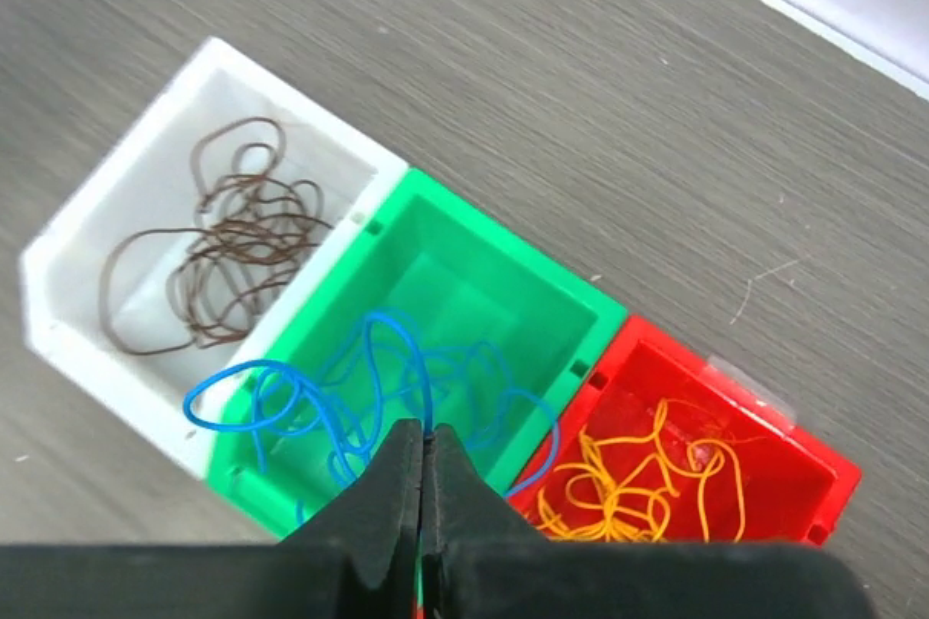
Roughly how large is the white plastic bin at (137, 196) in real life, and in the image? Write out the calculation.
True span ≈ 18.2 cm
Opposite edges: (92, 395), (294, 91)
Span in the image = √((294 - 92)² + (395 - 91)²) = 365 px
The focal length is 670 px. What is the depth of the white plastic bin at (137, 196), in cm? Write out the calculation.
Depth = focal length · true span / span in the image = 670 · 18.2 / 365 = 33.4 cm
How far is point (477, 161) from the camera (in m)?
0.390
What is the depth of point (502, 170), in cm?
38.9
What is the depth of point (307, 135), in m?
0.325
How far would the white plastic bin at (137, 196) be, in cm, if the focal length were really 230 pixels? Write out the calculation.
Depth = focal length · true span / span in the image = 230 · 18.2 / 365 = 11.5 cm
